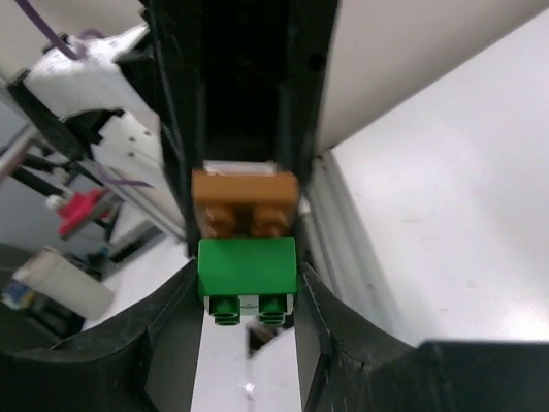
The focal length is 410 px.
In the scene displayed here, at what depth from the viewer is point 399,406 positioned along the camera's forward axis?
0.135 ft

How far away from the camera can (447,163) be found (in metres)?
0.566

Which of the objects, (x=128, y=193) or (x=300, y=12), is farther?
(x=128, y=193)

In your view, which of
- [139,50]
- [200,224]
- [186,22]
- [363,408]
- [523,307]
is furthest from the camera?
[523,307]

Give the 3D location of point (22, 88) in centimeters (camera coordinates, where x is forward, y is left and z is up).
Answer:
(42.6, 27.0, 12.6)

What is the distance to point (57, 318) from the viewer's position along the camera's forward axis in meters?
2.610

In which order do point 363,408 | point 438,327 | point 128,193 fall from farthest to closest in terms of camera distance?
point 128,193
point 438,327
point 363,408

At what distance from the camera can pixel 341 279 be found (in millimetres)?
556

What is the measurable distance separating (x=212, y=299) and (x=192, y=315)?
0.047 ft

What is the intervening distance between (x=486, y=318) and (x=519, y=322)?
0.029 meters

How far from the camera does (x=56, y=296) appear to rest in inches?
32.42

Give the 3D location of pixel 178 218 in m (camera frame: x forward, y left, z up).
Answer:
(0.847, 0.203, -0.026)

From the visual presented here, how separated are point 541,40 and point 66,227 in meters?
1.413

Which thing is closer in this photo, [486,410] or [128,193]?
[486,410]

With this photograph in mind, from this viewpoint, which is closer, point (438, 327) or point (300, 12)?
point (300, 12)

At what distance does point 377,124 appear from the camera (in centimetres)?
73.1

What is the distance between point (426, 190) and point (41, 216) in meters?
2.633

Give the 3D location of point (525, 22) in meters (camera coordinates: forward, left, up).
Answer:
(0.710, -0.433, 0.316)

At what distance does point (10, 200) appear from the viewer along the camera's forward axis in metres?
2.469

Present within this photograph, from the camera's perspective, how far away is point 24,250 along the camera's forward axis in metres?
2.717

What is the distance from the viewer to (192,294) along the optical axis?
11.7 cm

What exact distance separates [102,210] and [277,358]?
3.470 feet

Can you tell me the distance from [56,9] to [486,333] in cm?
72.2
